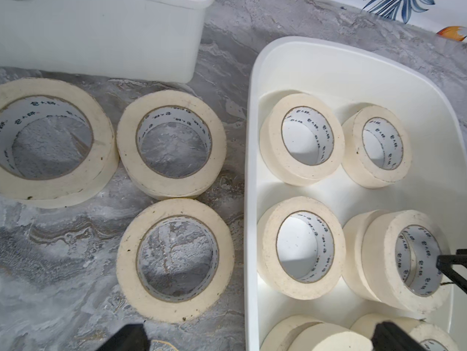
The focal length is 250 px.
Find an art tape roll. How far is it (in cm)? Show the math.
Pixel: (24, 101)
Endpoints: (27, 78), (49, 207)
Apparent size = √((49 − 27)² + (207 − 78)²) = 131 px
Real size ≈ 11.8 cm
Depth = focal length × real size ÷ apparent size = 250 × 11.8 ÷ 131 = 22.5 cm
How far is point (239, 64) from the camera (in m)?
0.366
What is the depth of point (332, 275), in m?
0.303
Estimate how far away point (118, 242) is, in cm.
26.6
